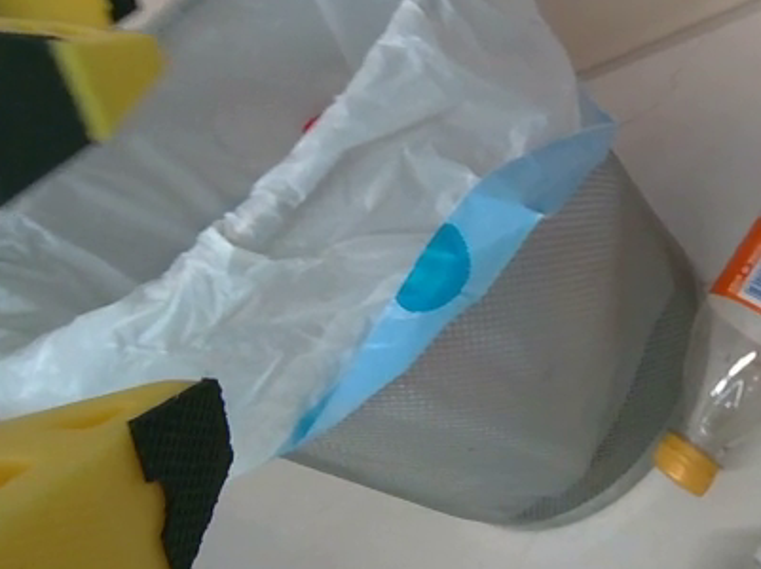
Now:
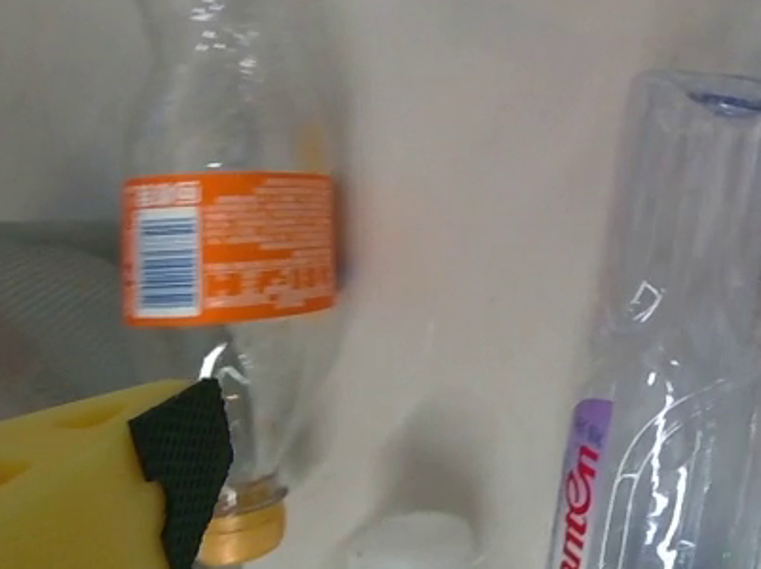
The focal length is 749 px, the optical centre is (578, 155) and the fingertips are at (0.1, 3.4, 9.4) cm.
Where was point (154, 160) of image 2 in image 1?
out of view
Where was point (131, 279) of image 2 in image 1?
[746, 273]
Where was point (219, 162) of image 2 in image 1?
out of view
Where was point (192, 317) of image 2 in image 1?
out of view
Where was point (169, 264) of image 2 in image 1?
out of view
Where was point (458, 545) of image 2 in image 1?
out of view
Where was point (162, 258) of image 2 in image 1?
out of view
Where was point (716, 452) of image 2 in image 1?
out of view
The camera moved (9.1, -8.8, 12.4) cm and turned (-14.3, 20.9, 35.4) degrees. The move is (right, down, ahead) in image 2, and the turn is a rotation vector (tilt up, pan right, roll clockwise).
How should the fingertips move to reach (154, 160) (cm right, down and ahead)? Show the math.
In image 1: out of view, so can't triangulate
Depth ≈ 24.9 cm
Right of the camera ≈ -14.3 cm
Down from the camera ≈ 0.2 cm
From the fingertips = (right, down, depth) − fingertips = (-14.3, 0.2, 24.9) − (0.1, 3.4, 9.4) = (-14.4, -3.2, 15.5) cm
Is that point where the fingertips would close? no
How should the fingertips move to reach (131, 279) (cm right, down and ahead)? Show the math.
In image 1: (746, 273)
Lens distortion: small
Corrected for the turn = (746, 273) rotated by (14.3, -20.9, -35.4) degrees = (465, 59)
Disparity in x = 465 − 131 = 334 px
Pixels from centre = 465 − 578 = -113 px
Depth = (focal length × move right − pixels from centre × move ahead) / disparity = (749 × 9.1 − (-113) × 12.4) / 334 = (6815.9 − (-1401.2)) / 334 = 8217.1 / 334 = 24.6 cm
Right of the camera ≈ -14.9 cm
Down from the camera ≈ 4.1 cm
From the fingertips = (right, down, depth) − fingertips = (-14.9, 4.1, 24.6) − (0.1, 3.4, 9.4) = (-15.0, 0.7, 15.2) cm
Is that point where the fingertips would close? no
